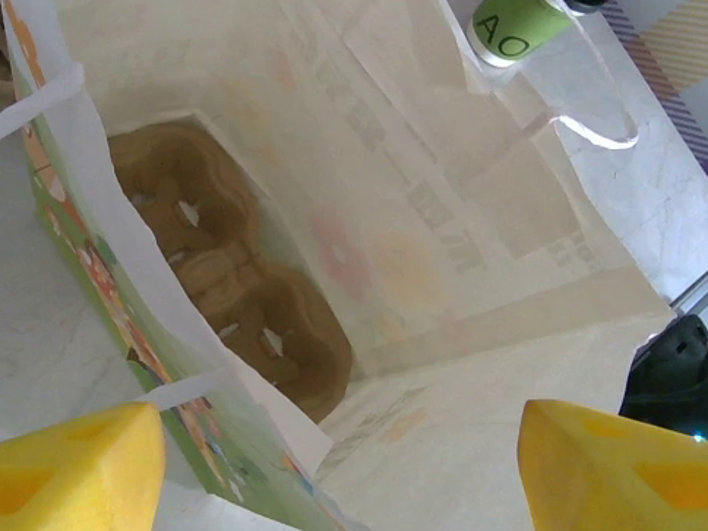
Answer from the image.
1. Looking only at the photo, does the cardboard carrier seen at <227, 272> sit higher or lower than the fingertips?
Higher
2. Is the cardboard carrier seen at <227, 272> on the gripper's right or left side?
Left
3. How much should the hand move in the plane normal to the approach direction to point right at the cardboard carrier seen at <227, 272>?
6.7 centimeters to the left; 11.5 centimeters down
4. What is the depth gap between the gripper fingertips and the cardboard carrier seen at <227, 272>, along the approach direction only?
23.6 centimeters
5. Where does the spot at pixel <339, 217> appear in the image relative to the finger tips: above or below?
Above
